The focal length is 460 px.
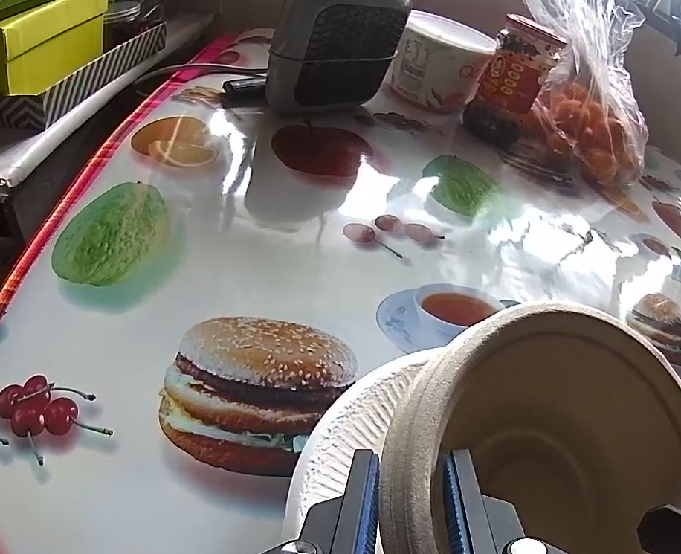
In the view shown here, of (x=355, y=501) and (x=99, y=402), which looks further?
(x=99, y=402)

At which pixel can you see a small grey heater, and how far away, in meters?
(336,42), 0.342 meters

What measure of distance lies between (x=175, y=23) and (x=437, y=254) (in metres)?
0.554

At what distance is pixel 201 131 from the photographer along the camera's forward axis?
351 mm

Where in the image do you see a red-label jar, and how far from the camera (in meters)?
[518, 79], 0.396 meters

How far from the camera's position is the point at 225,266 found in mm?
257

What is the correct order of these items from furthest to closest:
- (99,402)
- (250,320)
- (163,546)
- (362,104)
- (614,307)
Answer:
(362,104) > (614,307) > (250,320) > (99,402) > (163,546)

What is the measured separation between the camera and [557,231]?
1.167 feet

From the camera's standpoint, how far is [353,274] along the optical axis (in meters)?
0.271

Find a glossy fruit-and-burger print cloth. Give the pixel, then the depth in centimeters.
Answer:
(232, 265), 25.8 centimeters

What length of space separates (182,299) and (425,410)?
0.165 metres

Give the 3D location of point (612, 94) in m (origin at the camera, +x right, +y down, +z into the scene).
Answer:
(0.307, -0.229, 0.439)

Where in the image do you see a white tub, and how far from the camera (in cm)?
(440, 65), 43.2 cm

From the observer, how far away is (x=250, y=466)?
0.598 feet

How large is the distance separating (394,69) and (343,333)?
0.364 m

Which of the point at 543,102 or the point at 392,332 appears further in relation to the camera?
the point at 543,102

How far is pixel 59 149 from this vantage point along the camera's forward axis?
0.368 metres

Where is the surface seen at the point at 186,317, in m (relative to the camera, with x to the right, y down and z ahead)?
(-0.080, 0.019, 0.229)

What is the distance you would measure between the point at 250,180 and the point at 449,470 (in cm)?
26.0

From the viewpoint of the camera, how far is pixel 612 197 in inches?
17.52

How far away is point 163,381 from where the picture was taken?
7.93 inches
